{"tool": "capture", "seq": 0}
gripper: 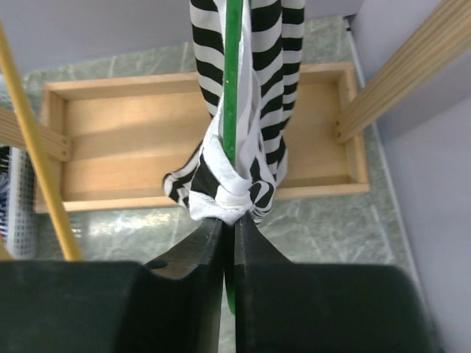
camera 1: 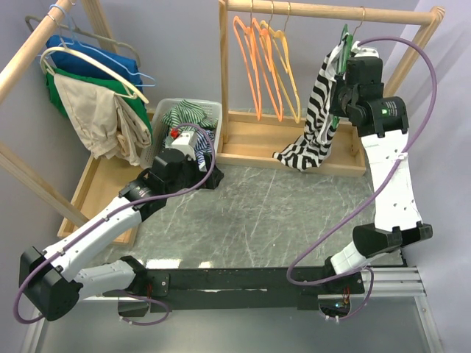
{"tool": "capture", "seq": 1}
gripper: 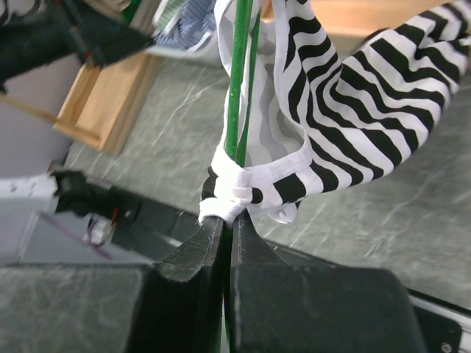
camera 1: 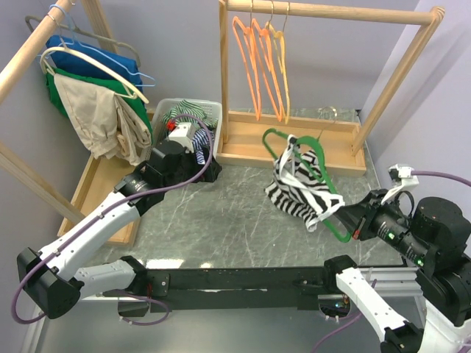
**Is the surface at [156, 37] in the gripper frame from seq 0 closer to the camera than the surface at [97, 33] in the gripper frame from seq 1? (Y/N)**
N

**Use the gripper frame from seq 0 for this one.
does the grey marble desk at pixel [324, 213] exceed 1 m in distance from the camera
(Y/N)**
N

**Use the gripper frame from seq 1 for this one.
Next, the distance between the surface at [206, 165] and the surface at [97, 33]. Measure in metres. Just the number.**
0.327

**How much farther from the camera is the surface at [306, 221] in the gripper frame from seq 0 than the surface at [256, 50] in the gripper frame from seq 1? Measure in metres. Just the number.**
0.378

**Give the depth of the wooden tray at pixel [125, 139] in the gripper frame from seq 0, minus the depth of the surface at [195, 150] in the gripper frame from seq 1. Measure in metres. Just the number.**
-0.086

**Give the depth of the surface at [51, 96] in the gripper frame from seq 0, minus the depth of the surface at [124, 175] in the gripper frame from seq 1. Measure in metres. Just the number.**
-0.188

